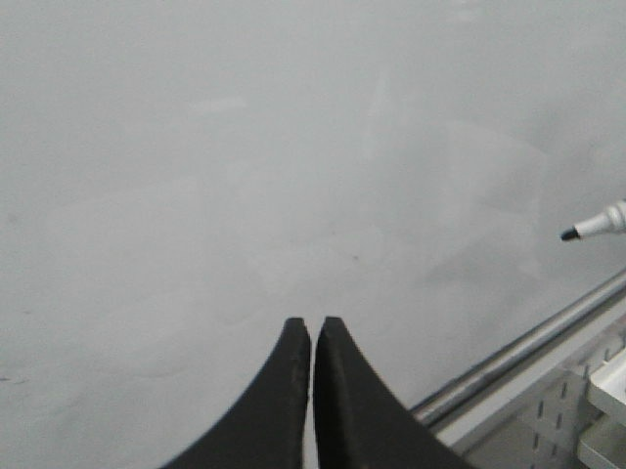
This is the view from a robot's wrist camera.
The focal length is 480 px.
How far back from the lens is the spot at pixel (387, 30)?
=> about 22.4 cm
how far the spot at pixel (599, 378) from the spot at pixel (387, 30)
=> about 47.5 cm
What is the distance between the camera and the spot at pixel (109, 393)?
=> about 19.9 cm
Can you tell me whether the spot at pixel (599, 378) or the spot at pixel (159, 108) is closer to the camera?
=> the spot at pixel (159, 108)
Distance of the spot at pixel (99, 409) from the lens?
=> about 19.9 cm
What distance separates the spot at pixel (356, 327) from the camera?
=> about 27.2 cm
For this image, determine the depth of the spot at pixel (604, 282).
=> about 46.0 cm
